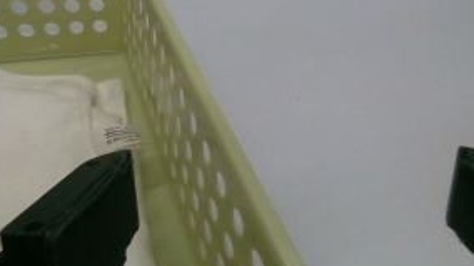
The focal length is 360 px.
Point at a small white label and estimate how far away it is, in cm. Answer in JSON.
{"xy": [117, 138], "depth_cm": 17.9}
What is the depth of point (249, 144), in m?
0.233
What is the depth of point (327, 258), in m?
0.189
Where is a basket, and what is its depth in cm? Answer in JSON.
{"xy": [77, 20], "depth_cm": 24.1}
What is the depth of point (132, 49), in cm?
23.0
